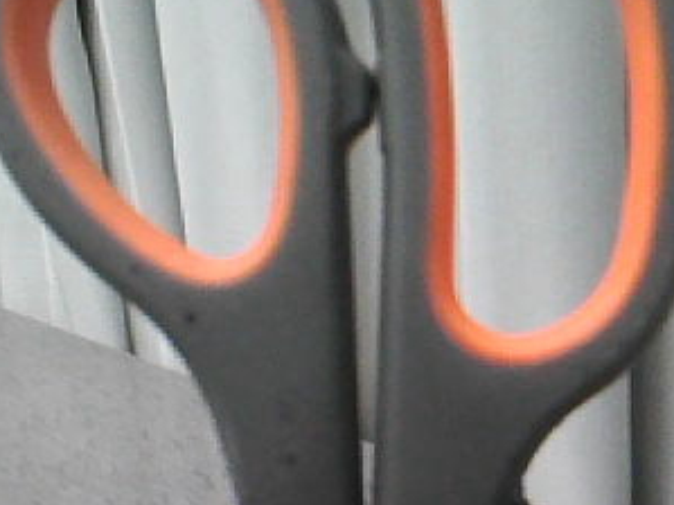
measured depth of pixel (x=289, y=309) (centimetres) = 11.1
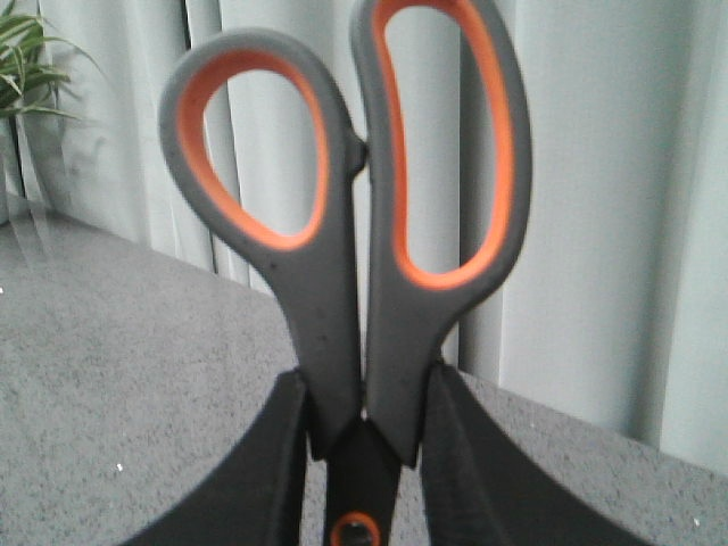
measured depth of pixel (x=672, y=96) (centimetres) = 32.7
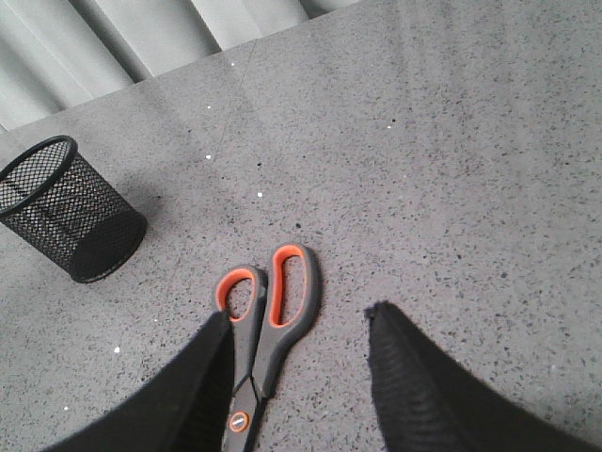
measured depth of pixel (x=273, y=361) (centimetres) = 26.5
